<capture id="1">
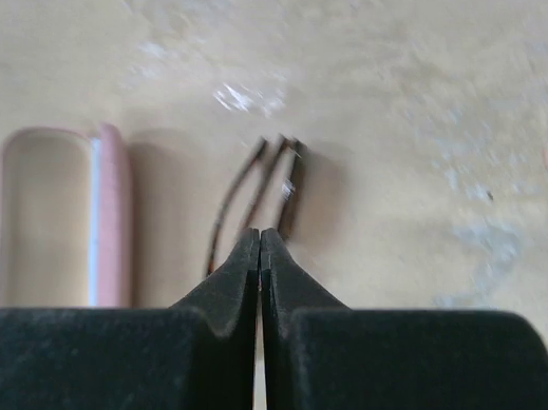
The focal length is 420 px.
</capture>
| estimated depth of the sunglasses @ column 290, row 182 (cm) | 23.9 |
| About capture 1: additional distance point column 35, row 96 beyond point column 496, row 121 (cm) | 10.5 |
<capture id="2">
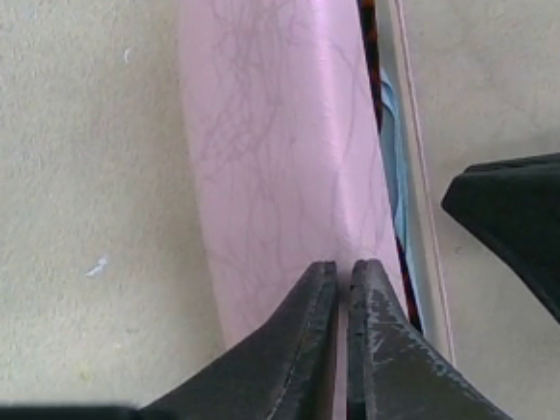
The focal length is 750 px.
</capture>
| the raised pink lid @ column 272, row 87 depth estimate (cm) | 15.5 |
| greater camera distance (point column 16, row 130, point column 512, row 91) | point column 512, row 91 |
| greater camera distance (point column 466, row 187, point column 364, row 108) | point column 466, row 187 |
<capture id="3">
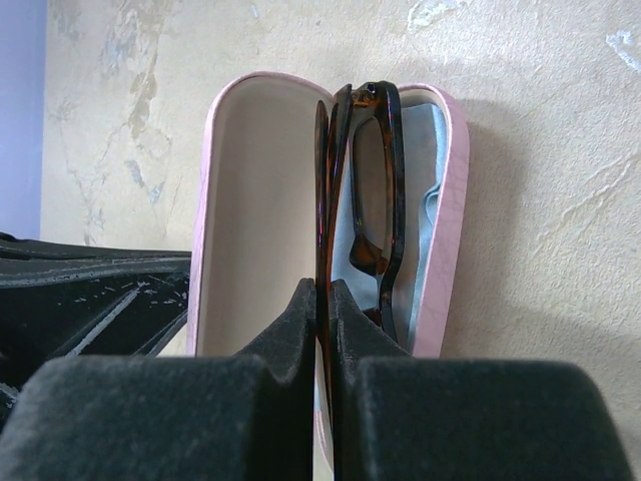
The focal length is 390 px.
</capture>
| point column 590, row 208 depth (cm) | 12.3 |
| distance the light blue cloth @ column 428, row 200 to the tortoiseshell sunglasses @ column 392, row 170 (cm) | 1.9 |
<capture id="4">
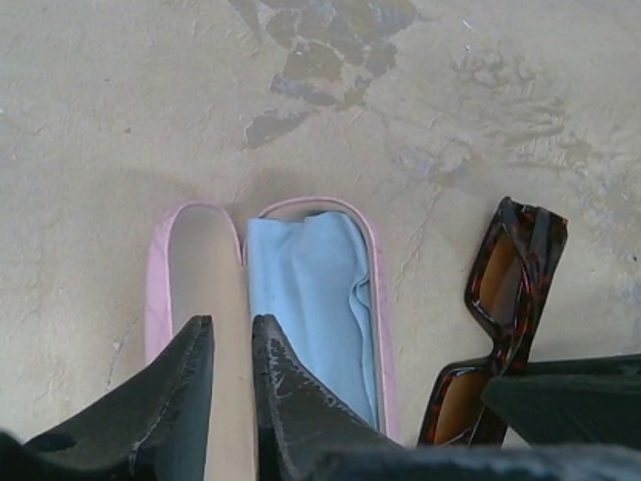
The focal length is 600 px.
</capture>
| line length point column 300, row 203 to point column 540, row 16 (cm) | 18.6 |
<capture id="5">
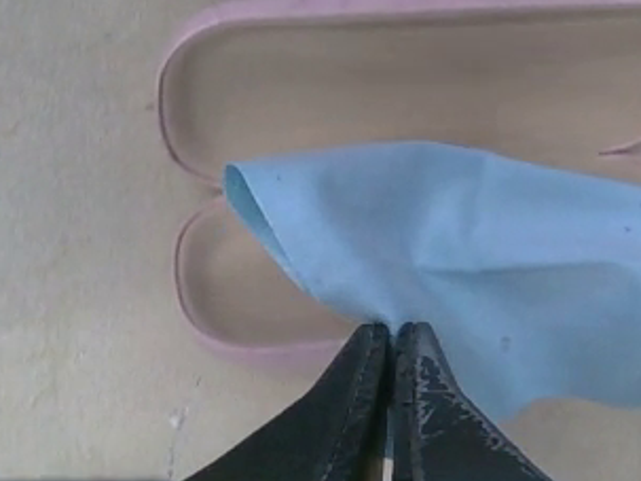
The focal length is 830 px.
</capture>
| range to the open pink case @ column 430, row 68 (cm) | 24.5 |
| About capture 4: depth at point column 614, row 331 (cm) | 34.7 |
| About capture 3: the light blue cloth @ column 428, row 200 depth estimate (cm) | 14.1 |
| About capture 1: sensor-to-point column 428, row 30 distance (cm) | 21.2 |
